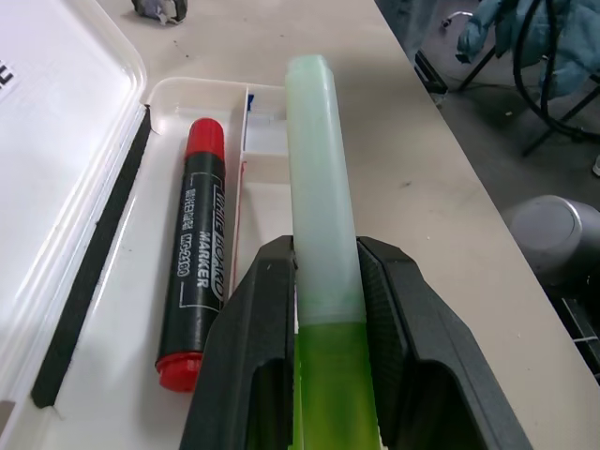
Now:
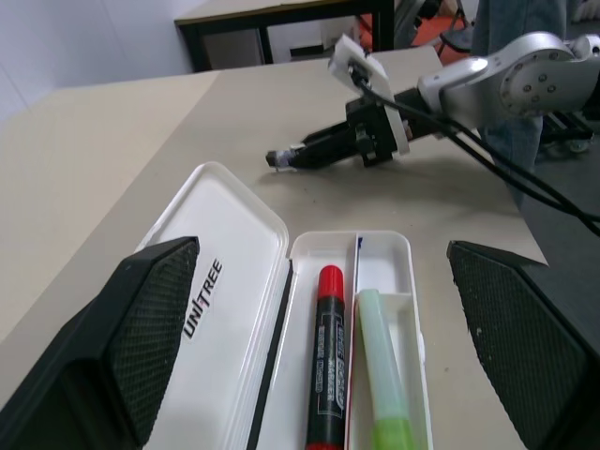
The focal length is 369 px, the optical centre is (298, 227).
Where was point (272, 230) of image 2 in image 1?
[119, 63]
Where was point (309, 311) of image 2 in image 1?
[173, 180]
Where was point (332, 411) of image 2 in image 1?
[204, 302]
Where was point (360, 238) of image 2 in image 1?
[251, 95]
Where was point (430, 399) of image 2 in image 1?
hidden
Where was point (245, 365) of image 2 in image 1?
[54, 240]
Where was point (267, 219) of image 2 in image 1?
[110, 39]
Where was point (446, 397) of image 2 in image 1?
hidden
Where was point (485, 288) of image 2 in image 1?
on the gripper
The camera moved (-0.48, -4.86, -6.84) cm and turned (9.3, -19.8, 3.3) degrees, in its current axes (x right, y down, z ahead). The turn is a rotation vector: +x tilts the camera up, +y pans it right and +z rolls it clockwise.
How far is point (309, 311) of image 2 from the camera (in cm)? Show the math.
Same point in image 1: (173, 180)
Lens distortion: small
With the camera's turn undone = (173, 180) rotated by (-9.3, 19.8, -3.3) degrees = (305, 245)
Disparity in y = 245 − 311 = -66 px
Pixels from centre = 245 − 227 = 18 px
Depth = (focal length × move down − pixels from centre × move ahead) / disparity = (369 × (-4.86) − 18 × (-6.84)) / (-66) = (-1793.34 − (-123.12)) / (-66) = -1670.22 / (-66) = 25.3 cm
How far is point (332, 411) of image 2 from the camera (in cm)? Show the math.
Same point in image 1: (204, 302)
Lens distortion: small
With the camera's turn undone = (204, 302) rotated by (-9.3, 19.8, -3.3) degrees = (339, 367)
Disparity in y = 367 − 411 = -44 px
Pixels from centre = 367 − 227 = 140 px
Depth = (focal length × move down − pixels from centre × move ahead) / disparity = (369 × (-4.86) − 140 × (-6.84)) / (-44) = (-1793.34 − (-957.6)) / (-44) = -835.74 / (-44) = 19.0 cm
